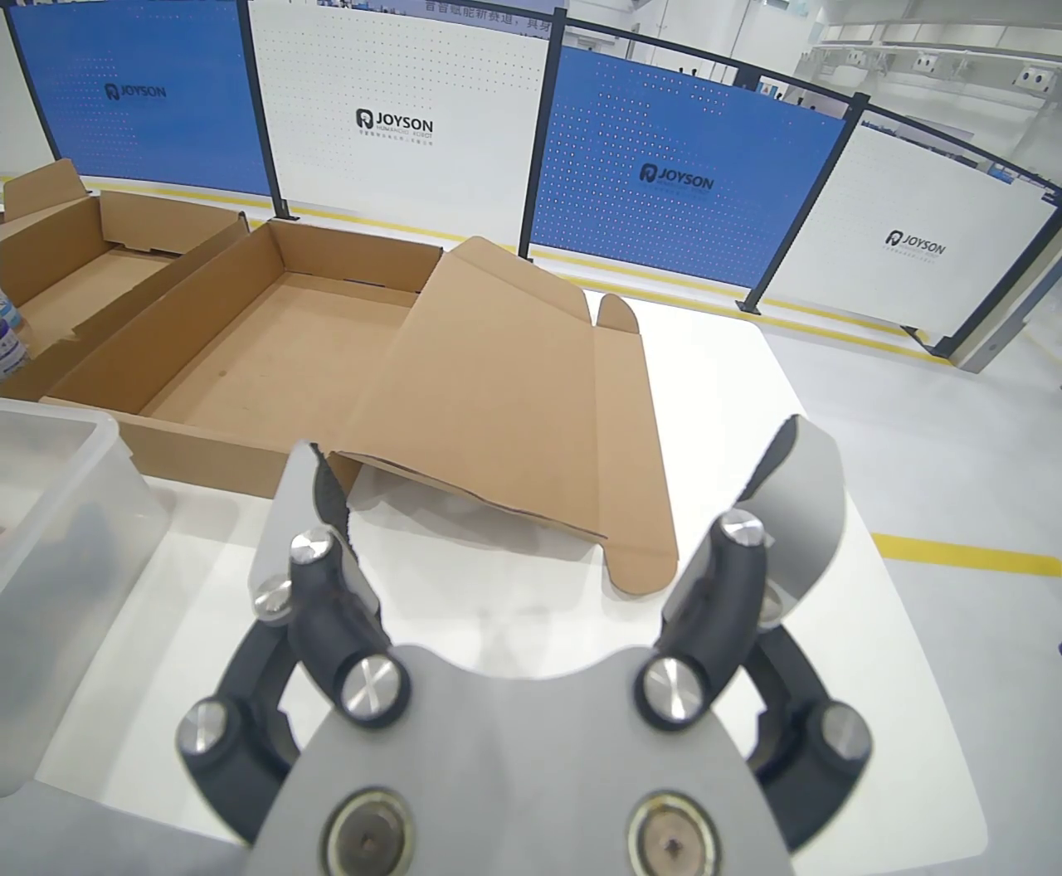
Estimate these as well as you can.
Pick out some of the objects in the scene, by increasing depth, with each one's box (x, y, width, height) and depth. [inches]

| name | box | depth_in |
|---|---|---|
| open brown cardboard box | [50, 221, 627, 372] | 13.8 |
| white barrier panel | [251, 2, 297, 242] | 78.0 |
| blue barrier panel | [531, 47, 312, 240] | 79.4 |
| white barrier panel | [766, 125, 287, 210] | 80.1 |

